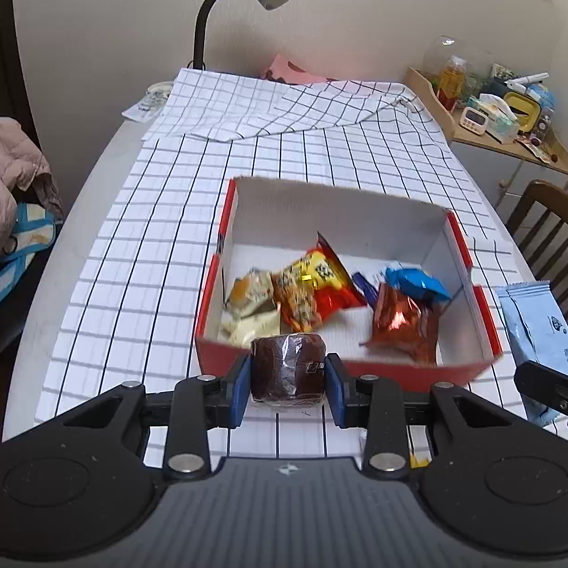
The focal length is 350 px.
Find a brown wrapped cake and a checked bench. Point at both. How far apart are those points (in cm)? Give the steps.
Brown wrapped cake: at (287, 372), depth ≈ 13.9 cm
Checked bench: at (144, 249), depth ≈ 43.8 cm
Offset across the image ≈ 21.0 cm
Depth offset = 43.8 - 13.9 = 29.9 cm
Distance = sqrt(offset across the image^2 + depth offset^2) = sqrt(21.0^2 + 29.9^2) = 36.5 cm
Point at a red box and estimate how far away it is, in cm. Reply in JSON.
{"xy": [218, 355], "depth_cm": 26.7}
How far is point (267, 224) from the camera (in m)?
0.43
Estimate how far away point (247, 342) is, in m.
0.33
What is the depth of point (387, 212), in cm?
41.4
